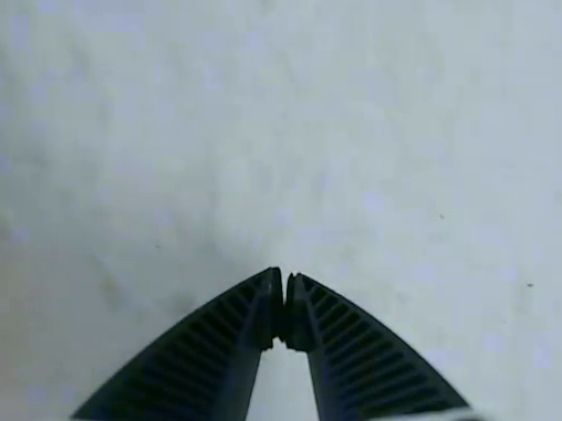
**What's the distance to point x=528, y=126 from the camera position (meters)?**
approximately 0.144 m

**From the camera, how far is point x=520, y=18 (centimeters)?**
approximately 14.5 cm

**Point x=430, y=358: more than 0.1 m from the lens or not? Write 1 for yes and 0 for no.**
1

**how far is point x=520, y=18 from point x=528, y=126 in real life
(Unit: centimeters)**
approximately 3.3 cm

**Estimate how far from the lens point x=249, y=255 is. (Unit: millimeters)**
approximately 137 mm

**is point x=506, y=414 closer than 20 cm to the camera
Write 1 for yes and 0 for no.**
1

